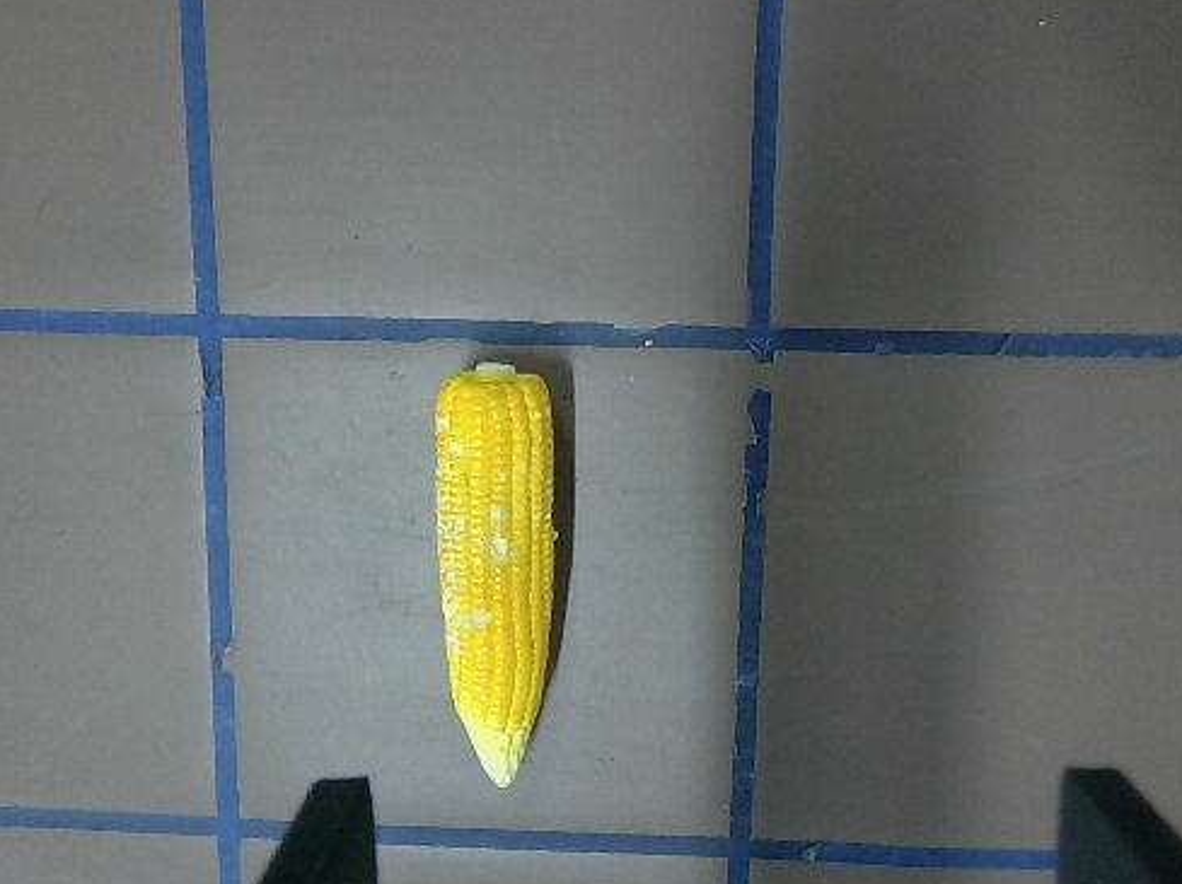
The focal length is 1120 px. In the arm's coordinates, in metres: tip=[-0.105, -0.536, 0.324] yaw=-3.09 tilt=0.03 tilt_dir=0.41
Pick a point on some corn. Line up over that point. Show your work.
Corn: at (494, 411)
Going straight down, the gripper lands at: (678, 436)
Error right in the picture ≈ -0.072 m
Error up in the picture ≈ 0.019 m
Picture right, in the arm's axes = (cos(yaw), sin(yaw)) = (cos(-3.09), sin(-3.09)) = (-0.999, -0.052)
Picture up, in the arm's axes = (-sin(yaw), cos(yaw)) = (0.052, -0.999)
Move = error right × picture right + error up × picture up = -0.072 × (-0.999, -0.052) + 0.019 × (0.052, -0.999) = (0.073, -0.015) m
Target = tip + move = (-0.105, -0.536) + (0.073, -0.015) = (-0.032, -0.551) m
Length of the move = √(0.073² + (-0.015)²) = 0.075 m
Lined up before moving (within 0.02 m)? 0.075 ≥ 0.02, so no
